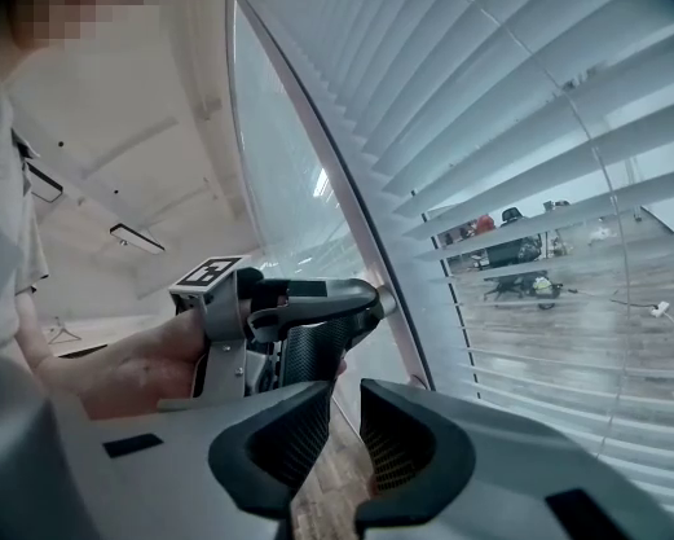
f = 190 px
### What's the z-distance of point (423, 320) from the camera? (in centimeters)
About 18 cm.

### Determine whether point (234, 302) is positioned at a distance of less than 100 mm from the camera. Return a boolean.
False

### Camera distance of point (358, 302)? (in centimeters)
Approximately 17 cm.

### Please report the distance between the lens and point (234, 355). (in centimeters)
The depth is 13 cm.

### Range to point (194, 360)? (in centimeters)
The depth is 13 cm.

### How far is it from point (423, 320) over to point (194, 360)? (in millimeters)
roughly 211 mm

